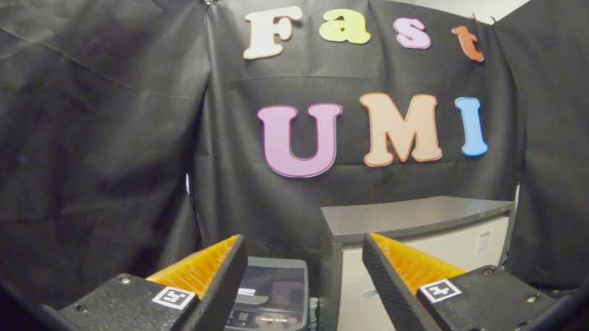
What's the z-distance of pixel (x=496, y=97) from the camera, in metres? Depth: 0.813 metres.
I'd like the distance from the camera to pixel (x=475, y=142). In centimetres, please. Somewhere near 80.7 centimetres.
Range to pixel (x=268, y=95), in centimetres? 82.4 centimetres from the camera.
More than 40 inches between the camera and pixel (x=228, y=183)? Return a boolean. False
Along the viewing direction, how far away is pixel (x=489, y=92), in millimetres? Close to 824 millimetres.
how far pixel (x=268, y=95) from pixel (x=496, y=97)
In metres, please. approx 1.101 metres
